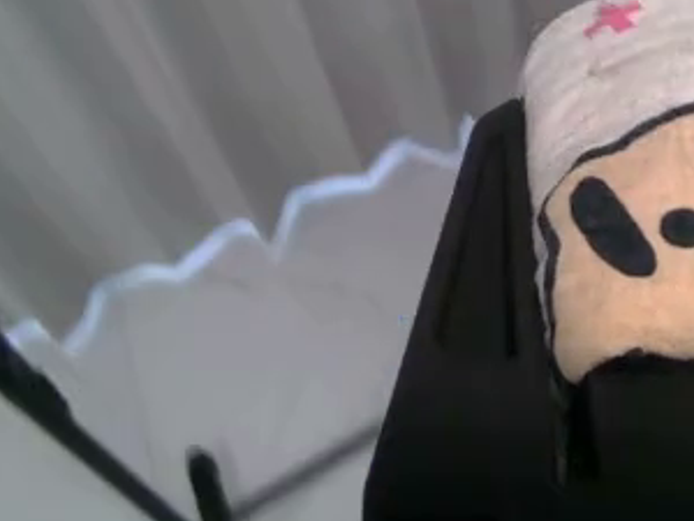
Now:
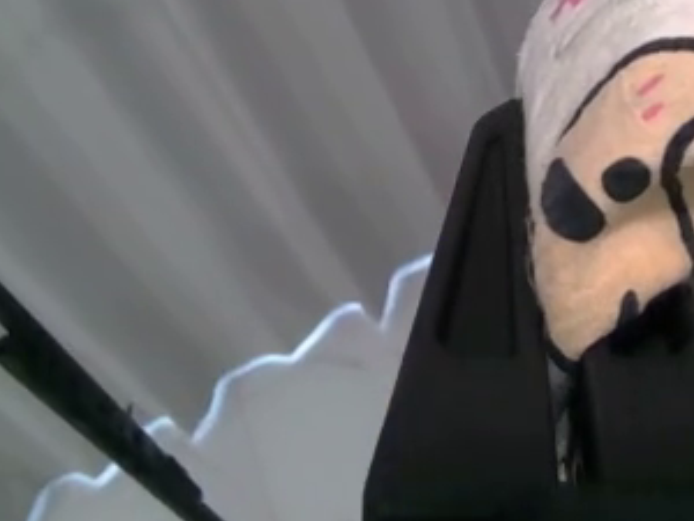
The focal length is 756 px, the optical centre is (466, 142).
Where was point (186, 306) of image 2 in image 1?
[65, 212]
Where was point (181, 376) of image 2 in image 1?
[53, 280]
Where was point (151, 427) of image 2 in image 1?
[17, 335]
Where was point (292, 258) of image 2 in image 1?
[185, 171]
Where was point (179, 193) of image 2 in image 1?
[65, 92]
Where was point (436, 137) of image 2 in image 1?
[347, 62]
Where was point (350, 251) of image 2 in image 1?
[246, 170]
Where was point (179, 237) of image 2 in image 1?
[62, 139]
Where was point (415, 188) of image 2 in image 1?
[320, 112]
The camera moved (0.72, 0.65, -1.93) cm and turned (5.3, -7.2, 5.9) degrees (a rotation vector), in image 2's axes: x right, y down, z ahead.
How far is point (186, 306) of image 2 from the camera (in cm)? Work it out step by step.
Same point in image 1: (65, 212)
Lens distortion: small
Corrected for the turn = (65, 212) rotated by (-5.3, 7.2, -5.9) degrees = (187, 312)
Parallax in y = 312 - 306 = 6 px, too small to triangulate
Depth: about 136.5 cm
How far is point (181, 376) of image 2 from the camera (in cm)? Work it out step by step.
Same point in image 1: (53, 280)
Lens distortion: small
Corrected for the turn = (53, 280) rotated by (-5.3, 7.2, -5.9) degrees = (180, 380)
Parallax in y = 380 - 376 = 4 px, too small to triangulate
Depth: about 140.6 cm
